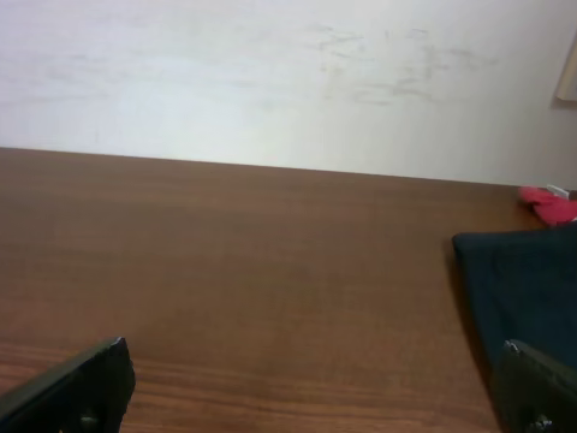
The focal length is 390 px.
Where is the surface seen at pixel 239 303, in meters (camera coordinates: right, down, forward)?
(-0.043, 0.079, 0.356)

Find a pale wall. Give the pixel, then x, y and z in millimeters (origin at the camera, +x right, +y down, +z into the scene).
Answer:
(232,72), at (-79, -206, 564)

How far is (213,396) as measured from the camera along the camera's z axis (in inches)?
10.81

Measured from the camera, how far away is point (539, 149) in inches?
22.74

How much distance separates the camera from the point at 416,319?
345mm

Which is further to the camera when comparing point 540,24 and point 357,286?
point 540,24

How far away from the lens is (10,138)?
643 mm

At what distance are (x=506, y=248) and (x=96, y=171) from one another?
0.56 metres

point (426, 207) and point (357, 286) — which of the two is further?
point (426, 207)

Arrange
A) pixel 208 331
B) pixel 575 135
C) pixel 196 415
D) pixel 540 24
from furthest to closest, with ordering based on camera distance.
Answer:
pixel 575 135, pixel 540 24, pixel 208 331, pixel 196 415

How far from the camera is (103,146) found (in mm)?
637

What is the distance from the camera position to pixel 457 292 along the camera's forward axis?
37.7 cm

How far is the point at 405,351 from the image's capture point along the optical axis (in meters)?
0.31

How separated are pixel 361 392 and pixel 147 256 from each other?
25.5 cm

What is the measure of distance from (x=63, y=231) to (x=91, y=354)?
1.385 ft

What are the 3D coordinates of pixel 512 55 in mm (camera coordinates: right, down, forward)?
(312, -223, 518)

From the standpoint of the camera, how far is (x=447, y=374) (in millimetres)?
294

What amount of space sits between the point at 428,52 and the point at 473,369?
0.42 meters
